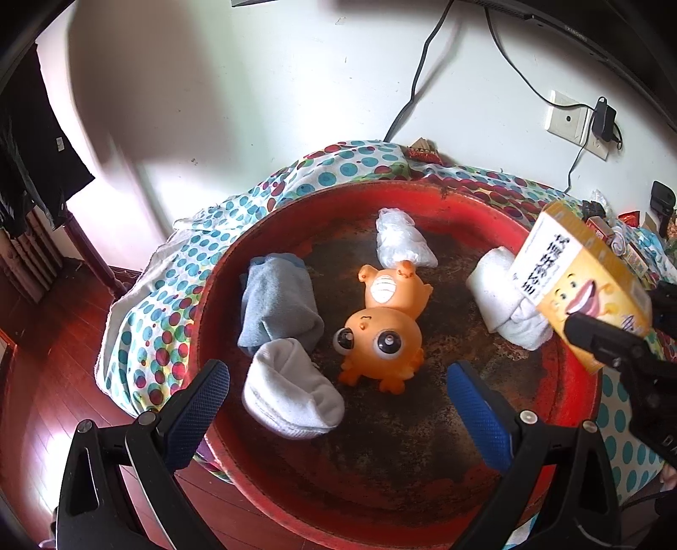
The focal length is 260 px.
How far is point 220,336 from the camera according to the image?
0.179 m

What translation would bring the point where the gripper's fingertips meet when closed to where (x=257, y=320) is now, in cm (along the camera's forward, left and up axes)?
(2.0, 4.8, 1.5)

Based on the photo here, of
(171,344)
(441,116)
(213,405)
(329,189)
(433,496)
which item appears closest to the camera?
(213,405)

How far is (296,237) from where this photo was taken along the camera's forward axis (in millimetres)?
262

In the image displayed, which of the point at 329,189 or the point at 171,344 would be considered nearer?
the point at 329,189

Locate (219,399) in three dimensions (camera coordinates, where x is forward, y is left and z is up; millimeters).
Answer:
(92, 48, -46)

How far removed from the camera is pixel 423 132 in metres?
0.379

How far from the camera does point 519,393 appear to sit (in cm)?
15.0

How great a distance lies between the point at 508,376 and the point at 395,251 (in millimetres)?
135

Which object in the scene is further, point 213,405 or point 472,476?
point 472,476

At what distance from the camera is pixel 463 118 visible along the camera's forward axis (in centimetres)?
33.7

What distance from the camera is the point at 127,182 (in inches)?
23.03

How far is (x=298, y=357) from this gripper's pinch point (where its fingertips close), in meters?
0.022

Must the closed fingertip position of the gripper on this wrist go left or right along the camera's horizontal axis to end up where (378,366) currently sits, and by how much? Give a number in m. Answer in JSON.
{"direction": "right", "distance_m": 0.024}

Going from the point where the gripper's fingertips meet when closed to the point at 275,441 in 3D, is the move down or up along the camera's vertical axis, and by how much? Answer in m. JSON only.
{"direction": "down", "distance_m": 0.064}

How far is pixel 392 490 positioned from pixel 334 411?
0.230ft

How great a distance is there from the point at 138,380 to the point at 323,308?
314mm

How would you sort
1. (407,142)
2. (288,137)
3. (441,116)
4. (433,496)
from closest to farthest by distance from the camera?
(433,496) → (441,116) → (407,142) → (288,137)

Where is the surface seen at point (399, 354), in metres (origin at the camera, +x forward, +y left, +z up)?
(0.139, -0.034, -0.037)

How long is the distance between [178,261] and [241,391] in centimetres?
43.6

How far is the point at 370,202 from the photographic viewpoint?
28.1 cm

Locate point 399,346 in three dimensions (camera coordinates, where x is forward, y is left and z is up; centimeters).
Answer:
(13.8, -3.4, -3.3)

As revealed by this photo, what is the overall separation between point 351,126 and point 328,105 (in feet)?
0.190

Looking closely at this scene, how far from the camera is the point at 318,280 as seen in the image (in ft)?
0.760

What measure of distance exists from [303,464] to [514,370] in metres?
0.168

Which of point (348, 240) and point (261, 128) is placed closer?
point (348, 240)

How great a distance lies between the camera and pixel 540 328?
5.91 inches
